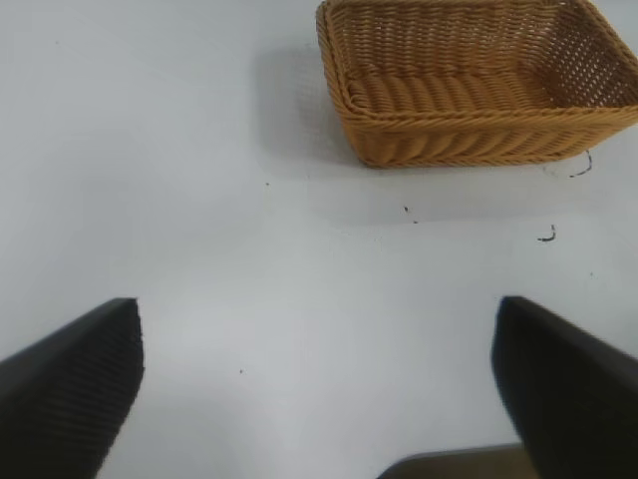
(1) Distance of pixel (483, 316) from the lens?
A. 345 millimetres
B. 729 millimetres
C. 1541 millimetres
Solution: A.
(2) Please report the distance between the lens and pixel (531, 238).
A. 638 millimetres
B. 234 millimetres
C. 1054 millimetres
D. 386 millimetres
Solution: D.
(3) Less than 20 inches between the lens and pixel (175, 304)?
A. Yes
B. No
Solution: A.
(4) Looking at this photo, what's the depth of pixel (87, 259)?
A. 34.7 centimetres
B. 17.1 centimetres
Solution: A.
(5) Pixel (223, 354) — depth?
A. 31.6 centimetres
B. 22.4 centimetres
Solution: A.
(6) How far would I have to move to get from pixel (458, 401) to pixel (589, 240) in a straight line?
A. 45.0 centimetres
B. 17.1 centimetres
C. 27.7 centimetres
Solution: B.
